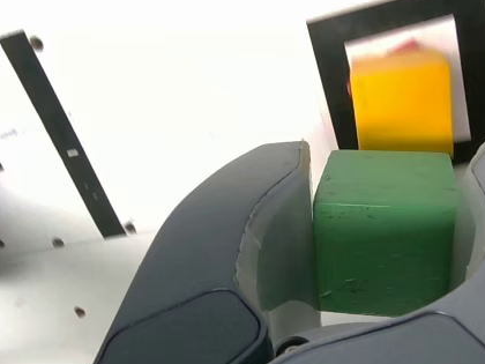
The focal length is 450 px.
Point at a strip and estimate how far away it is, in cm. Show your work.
Position in the image: (19, 51)
Opposite edges: (10, 33), (115, 235)
Span in pixels = sqrt((115 - 10)^2 + (235 - 33)^2) = 228 px
Real span: about 14.9 cm
Depth = focal length * real span / span in pixels = 450 * 14.9 / 228 = 29.4 cm
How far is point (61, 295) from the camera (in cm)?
36.8
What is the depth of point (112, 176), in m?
0.314
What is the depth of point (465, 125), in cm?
26.9
